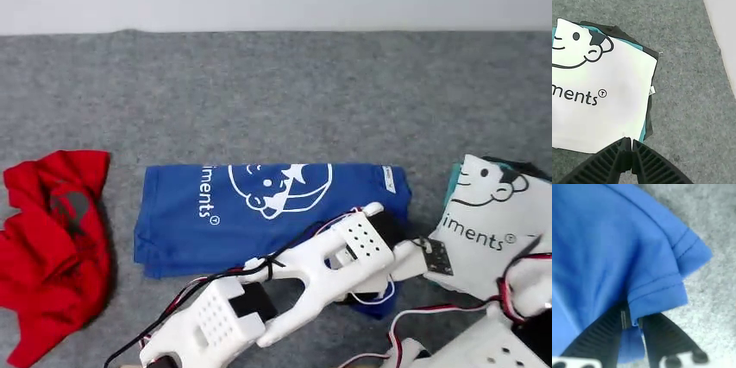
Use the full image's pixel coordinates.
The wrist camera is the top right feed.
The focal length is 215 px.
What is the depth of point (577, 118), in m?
0.285
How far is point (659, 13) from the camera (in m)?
0.438
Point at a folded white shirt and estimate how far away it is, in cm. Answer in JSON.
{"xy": [597, 103], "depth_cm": 29.8}
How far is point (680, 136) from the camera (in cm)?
40.2
